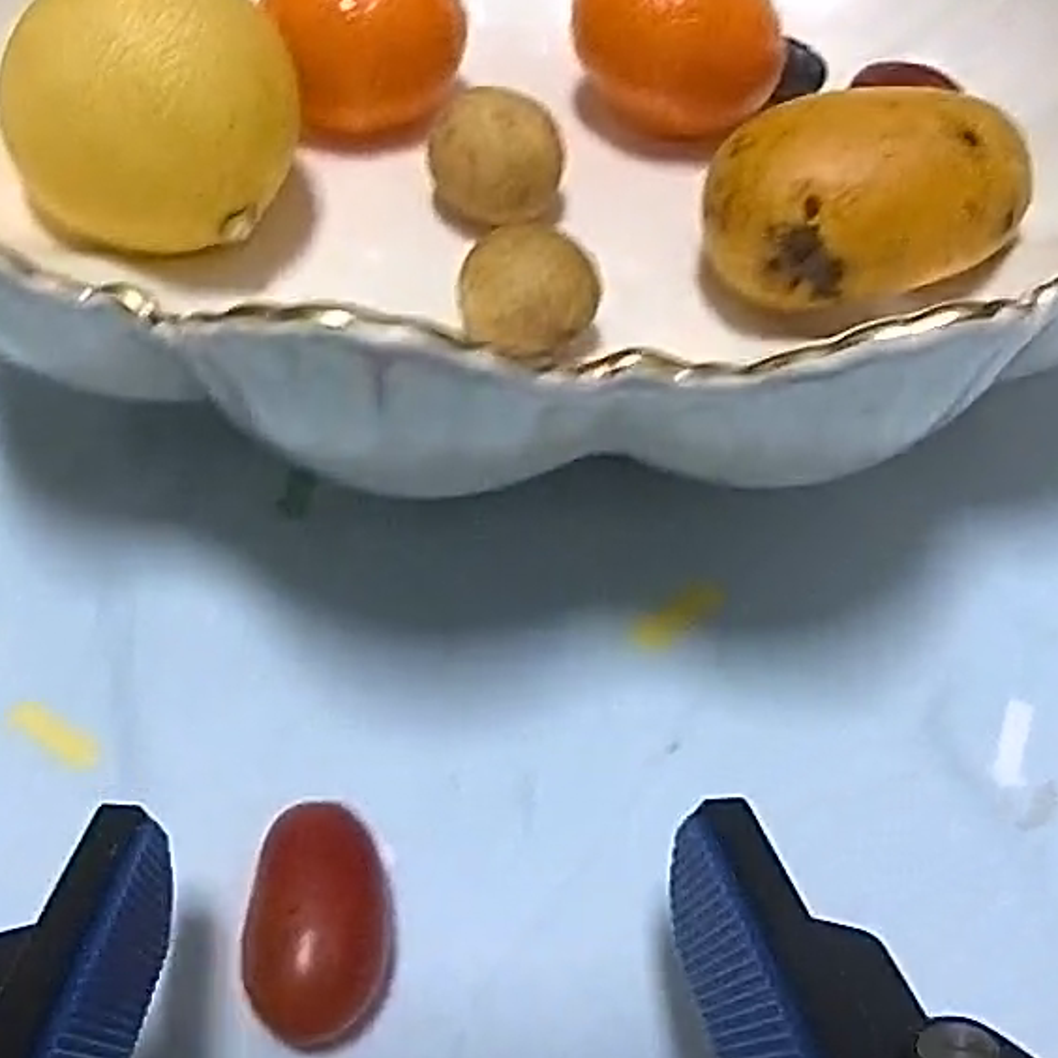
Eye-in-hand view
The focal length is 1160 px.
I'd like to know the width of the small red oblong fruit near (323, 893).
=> I'd say 1.8 cm.
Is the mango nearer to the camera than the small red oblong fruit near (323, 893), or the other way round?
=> The small red oblong fruit is closer.
